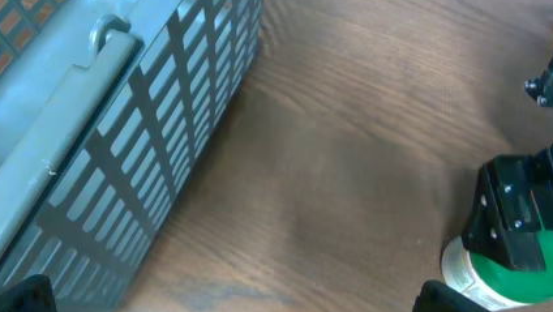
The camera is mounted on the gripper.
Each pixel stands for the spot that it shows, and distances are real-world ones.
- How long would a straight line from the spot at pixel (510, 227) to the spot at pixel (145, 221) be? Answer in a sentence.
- The distance from the spot at pixel (510, 227) to the spot at pixel (145, 221) is 23.9 centimetres.
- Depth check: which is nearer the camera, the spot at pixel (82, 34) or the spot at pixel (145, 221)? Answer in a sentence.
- Between the spot at pixel (82, 34) and the spot at pixel (145, 221), the one that comes first in depth is the spot at pixel (145, 221).
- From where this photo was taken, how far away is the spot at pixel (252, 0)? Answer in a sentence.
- From the lens, the spot at pixel (252, 0) is about 32.0 centimetres away.
